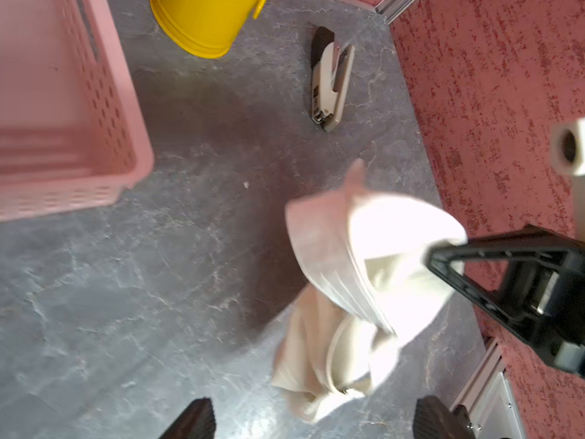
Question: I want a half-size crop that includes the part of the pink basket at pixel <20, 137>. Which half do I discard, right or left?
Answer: Right.

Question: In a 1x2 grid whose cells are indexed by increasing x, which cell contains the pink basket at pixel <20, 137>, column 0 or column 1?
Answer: Column 0.

